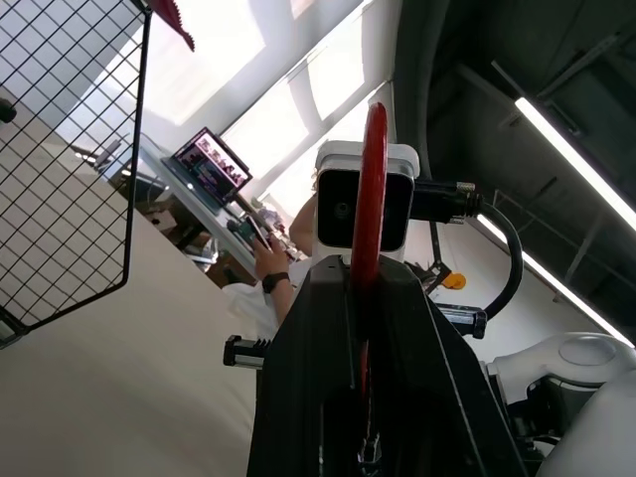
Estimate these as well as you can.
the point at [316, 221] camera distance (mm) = 189
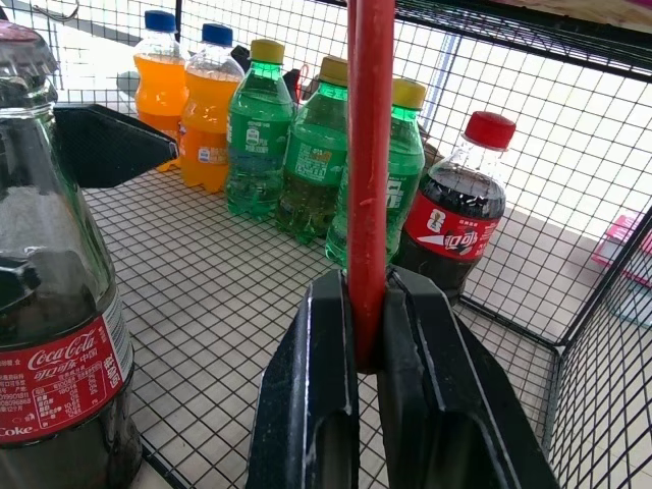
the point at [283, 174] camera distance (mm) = 374
